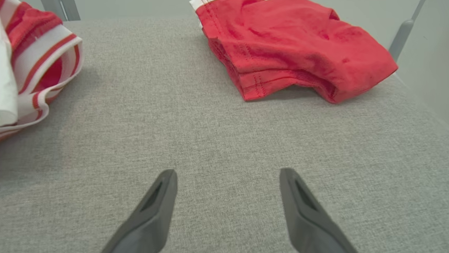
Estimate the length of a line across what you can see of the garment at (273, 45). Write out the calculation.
Real size ≈ 18.0 cm
Endpoints: (208, 44), (386, 49)
Apparent size = √((386 - 208)² + (49 - 44)²) = 178 px
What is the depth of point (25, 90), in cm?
18.4
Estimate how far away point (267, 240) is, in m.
0.15
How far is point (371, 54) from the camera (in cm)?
24.4
